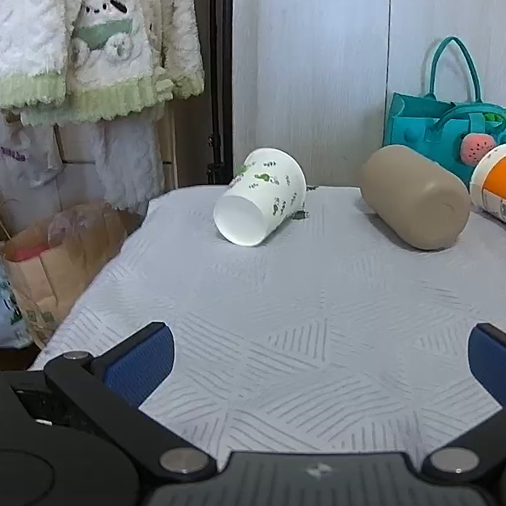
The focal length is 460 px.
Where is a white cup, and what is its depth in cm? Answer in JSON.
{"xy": [259, 206], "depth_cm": 38.1}
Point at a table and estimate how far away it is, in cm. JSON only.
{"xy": [330, 331], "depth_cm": 29.2}
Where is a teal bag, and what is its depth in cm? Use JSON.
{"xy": [455, 123], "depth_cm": 84.0}
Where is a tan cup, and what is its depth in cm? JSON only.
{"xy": [415, 197], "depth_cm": 38.1}
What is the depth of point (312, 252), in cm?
39.5
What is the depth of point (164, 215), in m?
0.448
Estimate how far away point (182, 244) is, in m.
0.396
